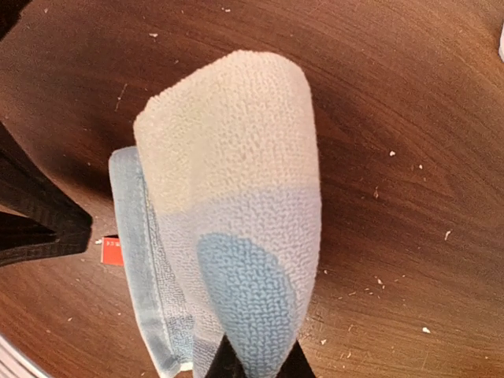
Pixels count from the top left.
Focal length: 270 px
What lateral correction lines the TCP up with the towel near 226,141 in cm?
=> Left by 0.9 centimetres
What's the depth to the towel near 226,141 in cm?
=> About 6.7 centimetres
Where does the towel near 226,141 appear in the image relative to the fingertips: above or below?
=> Above
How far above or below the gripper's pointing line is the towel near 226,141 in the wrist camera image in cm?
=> Up by 7.1 centimetres
